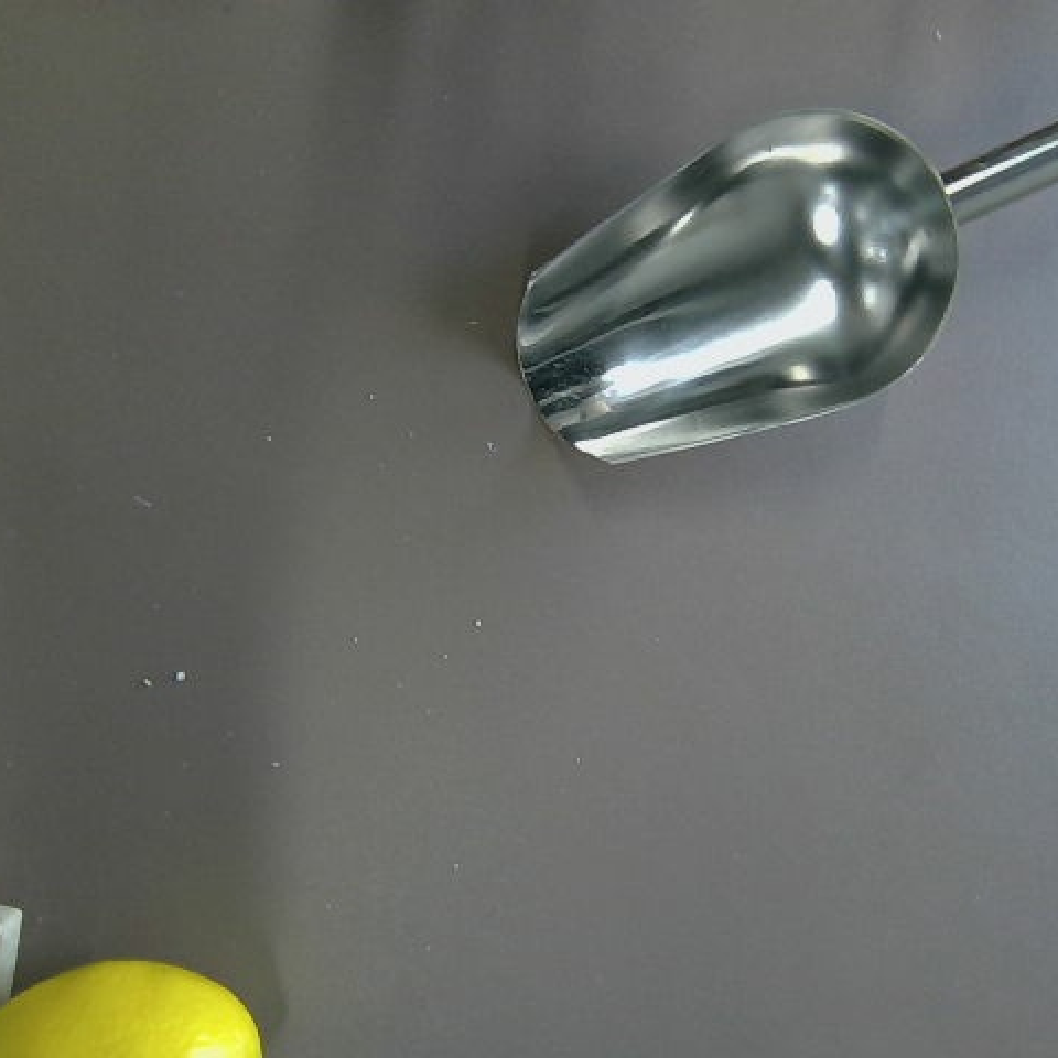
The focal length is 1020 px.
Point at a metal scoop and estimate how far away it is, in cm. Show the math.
Pixel: (770, 285)
Edge pixels: (792, 115), (932, 340)
Span in pixels = sqrt((932 - 792)**2 + (340 - 115)**2) = 265 px
Physical span ~ 8.7 cm
Depth = focal length * physical span / span in pixels = 1020 * 8.7 / 265 = 33.5 cm
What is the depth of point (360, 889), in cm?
35.8
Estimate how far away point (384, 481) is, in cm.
35.5
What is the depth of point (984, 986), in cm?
39.1
